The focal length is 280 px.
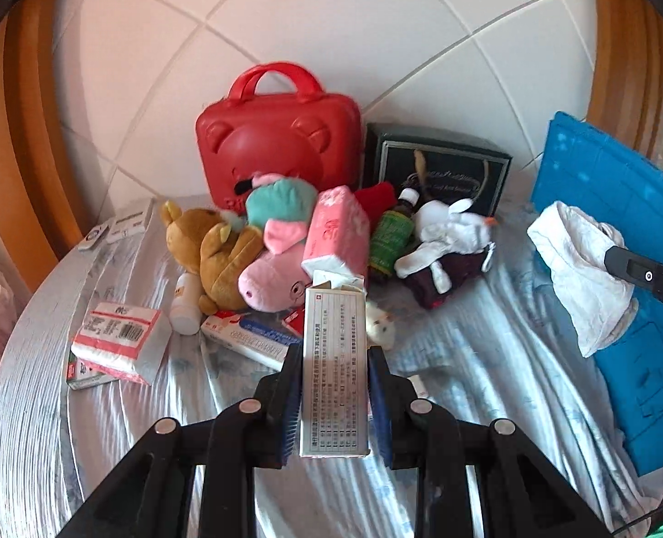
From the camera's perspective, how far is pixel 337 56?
0.453 meters

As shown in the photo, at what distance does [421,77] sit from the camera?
0.496 metres

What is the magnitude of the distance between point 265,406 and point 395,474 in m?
0.214

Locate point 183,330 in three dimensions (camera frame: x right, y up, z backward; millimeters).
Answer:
(-186, -76, -314)

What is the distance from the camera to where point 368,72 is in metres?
0.484

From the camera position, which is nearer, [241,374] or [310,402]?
[310,402]

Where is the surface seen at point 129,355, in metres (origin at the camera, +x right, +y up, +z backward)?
(-0.208, -0.087, -0.224)

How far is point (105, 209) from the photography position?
60.0 cm

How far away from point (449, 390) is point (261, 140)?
1.430ft

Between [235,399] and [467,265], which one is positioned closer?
[235,399]

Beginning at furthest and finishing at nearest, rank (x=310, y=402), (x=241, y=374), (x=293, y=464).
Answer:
(x=241, y=374)
(x=293, y=464)
(x=310, y=402)

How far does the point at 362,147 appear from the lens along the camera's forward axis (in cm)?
49.0

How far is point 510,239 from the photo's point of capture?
0.495 m

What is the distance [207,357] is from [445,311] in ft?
1.024

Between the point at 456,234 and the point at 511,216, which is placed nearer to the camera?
the point at 456,234

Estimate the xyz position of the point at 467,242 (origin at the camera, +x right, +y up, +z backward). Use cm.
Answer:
(18.5, 3.7, -35.1)

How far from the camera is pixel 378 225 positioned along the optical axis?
1.272 feet

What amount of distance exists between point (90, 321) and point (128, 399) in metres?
0.107

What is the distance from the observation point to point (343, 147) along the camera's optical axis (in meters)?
0.407

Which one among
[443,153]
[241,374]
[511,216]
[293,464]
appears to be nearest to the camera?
[293,464]

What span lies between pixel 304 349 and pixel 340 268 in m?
0.194

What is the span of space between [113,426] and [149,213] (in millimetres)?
496

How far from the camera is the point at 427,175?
0.456 meters
